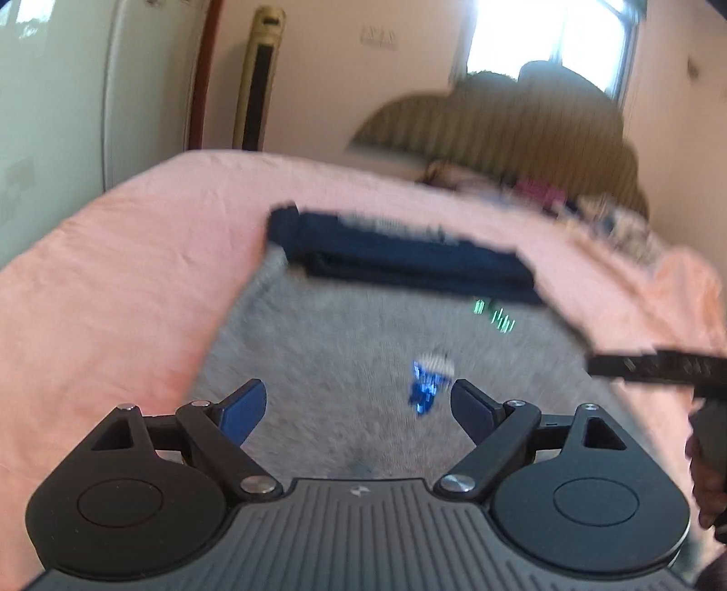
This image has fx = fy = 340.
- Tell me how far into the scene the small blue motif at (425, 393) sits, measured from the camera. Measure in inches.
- 9.7 inches
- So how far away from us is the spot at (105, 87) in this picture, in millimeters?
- 541 millimeters
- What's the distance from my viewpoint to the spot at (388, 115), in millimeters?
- 1352 millimeters
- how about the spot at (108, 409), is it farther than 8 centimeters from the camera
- yes
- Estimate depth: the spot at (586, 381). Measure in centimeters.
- 29.9 centimeters
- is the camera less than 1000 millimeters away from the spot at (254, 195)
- yes
